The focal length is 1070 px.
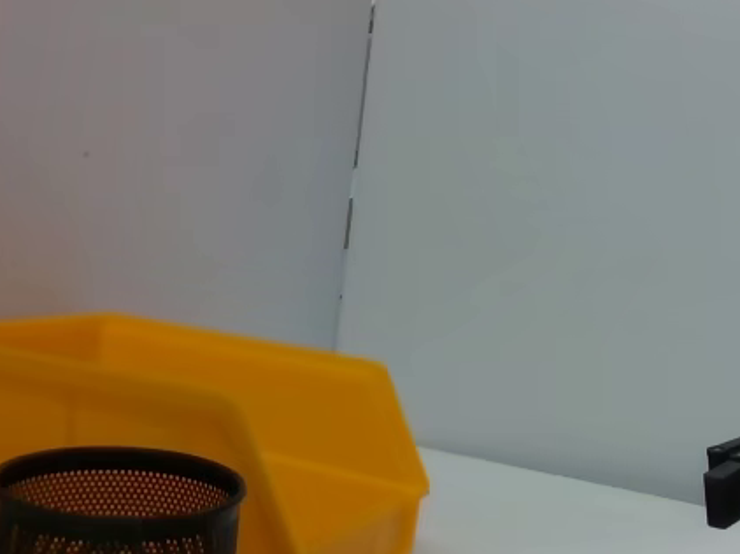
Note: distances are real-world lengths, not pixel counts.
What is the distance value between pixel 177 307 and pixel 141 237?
0.208 feet

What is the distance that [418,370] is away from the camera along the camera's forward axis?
2.936 feet

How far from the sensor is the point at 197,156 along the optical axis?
71.6 centimetres

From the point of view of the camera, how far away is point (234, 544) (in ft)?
1.17

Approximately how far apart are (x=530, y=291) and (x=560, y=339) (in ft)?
0.15

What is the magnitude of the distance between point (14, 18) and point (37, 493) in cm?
28.0

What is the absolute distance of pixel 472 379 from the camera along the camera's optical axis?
0.88m

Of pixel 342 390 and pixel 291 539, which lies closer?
pixel 291 539

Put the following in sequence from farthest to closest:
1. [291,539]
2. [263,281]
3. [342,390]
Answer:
[263,281] → [342,390] → [291,539]

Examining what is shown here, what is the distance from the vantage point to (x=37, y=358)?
480 mm

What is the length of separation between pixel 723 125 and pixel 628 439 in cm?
25.3

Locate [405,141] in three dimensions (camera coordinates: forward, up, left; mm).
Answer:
(895, 113, -30)

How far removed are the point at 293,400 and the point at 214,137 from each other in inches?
9.30

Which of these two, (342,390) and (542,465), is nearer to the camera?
(342,390)

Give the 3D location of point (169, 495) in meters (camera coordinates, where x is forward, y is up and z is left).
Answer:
(0.399, -0.081, 0.074)

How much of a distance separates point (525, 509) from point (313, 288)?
262mm

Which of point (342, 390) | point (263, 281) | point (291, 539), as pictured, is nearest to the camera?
point (291, 539)

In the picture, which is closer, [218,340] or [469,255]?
[218,340]

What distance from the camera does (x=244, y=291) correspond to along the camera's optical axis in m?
0.79

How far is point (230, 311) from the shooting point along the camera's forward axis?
773mm

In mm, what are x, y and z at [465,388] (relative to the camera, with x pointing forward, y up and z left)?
(881, -93, -79)

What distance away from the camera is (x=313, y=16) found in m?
0.83

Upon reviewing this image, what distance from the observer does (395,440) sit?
0.54 metres
